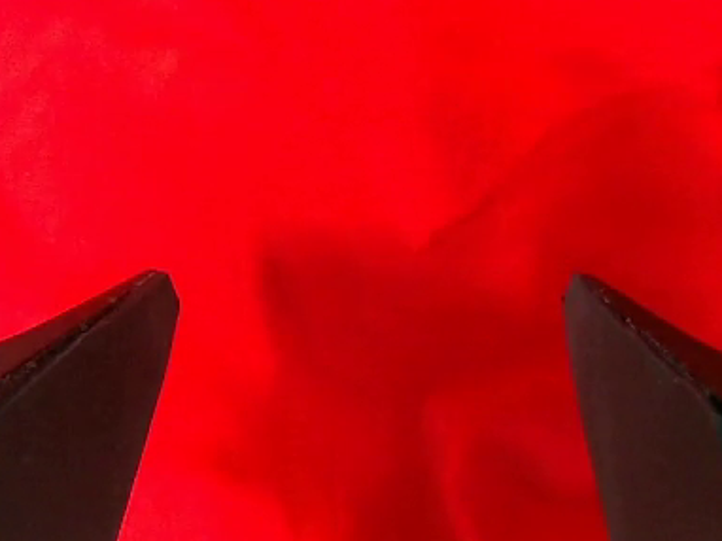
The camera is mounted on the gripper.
What's the as-the-crow-flies distance from the spot at (626, 159) to the spot at (583, 142) in mm? No need to be exact.

11 mm.

What's the as-the-crow-flies distance from the spot at (235, 229) to the spot at (131, 199)?
[A] 14 mm
[B] 7 mm
[C] 30 mm

C

What's the as-the-crow-flies distance from the spot at (110, 254) to the spot at (327, 296)?
[A] 171 mm
[B] 62 mm
[C] 283 mm
[D] 103 mm

B

Say whether the spot at (110, 254) is located less than 100 mm from the camera that shot this.
[A] Yes
[B] No

B

What's the camera depth reading for the spot at (131, 199)?
[A] 198 mm
[B] 280 mm
[C] 140 mm
[D] 397 mm

A

I need to know: is the spot at (583, 142) over 300 mm from the camera?
[A] No
[B] Yes

A

Let me know the depth of the spot at (235, 229).
[A] 19 mm
[B] 194 mm
[C] 41 mm
[D] 89 mm

B

